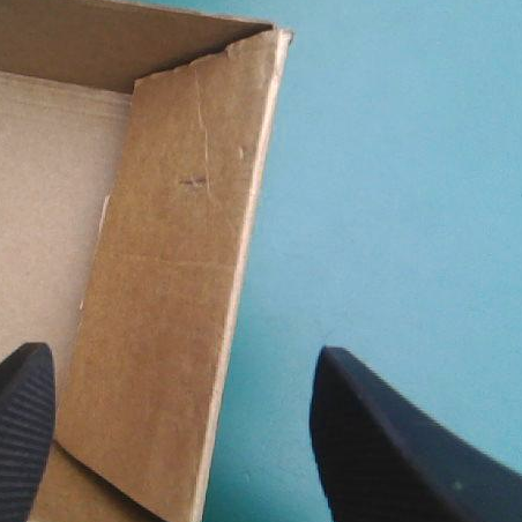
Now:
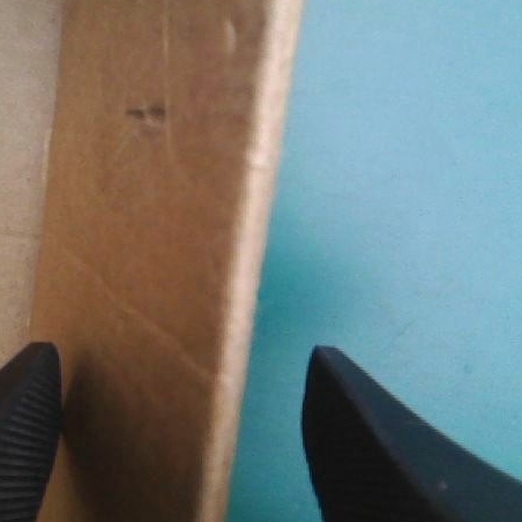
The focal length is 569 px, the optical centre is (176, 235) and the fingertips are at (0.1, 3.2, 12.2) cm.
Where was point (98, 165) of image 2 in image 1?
[157, 207]
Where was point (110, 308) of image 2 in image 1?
[166, 268]
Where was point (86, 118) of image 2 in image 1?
[146, 187]
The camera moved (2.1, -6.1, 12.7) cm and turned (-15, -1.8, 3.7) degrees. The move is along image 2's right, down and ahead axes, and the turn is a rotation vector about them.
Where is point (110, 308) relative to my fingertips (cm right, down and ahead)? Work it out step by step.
In image 1: (166, 268)
Lens distortion: small
Without the rotation = (166, 268) rotated by (15, 1.8, -3.7) degrees = (181, 117)
Disparity in y = 117 − 308 = -191 px
Pixels from centre = 117 − 235 = -118 px
Depth = (focal length × move down − pixels from centre × move ahead) ÷ disparity = (569 × (-6.1) − (-118) × 12.7) ÷ (-191) = (-3470.9 − (-1498.6)) ÷ (-191) = -1972.3 ÷ (-191) = 10.3 cm
Right of the camera = (x − centre x) × depth ÷ focal length = (110 − 176) × 10.3 ÷ 569 = -1.2 cm
Down from the camera = (y − centre y) × depth ÷ focal length = (308 − 235) × 10.3 ÷ 569 = 1.3 cm
Offset = (right, down, depth) − fingertips = (-1.2, 1.3, 10.3) − (0.1, 3.2, 12.2) = (-1.3, -1.9, -1.9) cm
Between the fingers? no
